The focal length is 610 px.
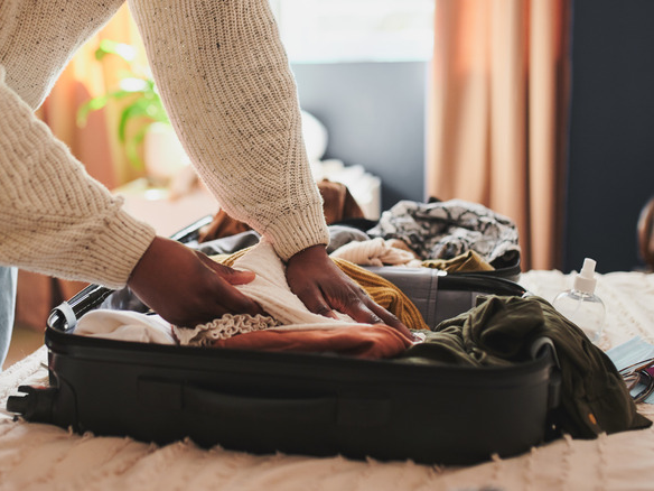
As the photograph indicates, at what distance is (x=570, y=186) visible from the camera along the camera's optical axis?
2515mm

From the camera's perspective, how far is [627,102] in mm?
2418

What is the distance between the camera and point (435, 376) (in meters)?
0.55

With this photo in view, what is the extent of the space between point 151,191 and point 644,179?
6.31ft

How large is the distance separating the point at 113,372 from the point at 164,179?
1.89m

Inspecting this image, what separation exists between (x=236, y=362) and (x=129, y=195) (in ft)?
5.94

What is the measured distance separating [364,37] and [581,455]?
7.61ft

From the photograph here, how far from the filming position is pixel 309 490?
0.54 meters

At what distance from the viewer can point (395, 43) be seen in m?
2.60

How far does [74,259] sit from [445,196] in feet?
6.52

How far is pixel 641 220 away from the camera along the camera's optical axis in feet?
6.90

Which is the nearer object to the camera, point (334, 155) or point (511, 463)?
point (511, 463)

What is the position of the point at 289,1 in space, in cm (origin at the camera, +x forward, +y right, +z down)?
(266, -16, -106)

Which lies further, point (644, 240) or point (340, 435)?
point (644, 240)

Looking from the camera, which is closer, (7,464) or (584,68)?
(7,464)

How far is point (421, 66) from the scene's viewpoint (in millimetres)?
2542

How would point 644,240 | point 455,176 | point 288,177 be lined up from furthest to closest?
point 455,176, point 644,240, point 288,177

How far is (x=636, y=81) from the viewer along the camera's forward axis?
240 cm

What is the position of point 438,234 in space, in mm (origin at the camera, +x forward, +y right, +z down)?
(1232, 222, -21)

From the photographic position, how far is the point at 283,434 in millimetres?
592

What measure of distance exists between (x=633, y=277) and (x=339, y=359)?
0.93 meters

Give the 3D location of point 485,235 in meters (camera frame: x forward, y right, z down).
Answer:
(1.17, 0.30, -0.02)

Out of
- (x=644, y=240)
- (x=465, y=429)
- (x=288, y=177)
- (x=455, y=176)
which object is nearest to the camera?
(x=465, y=429)
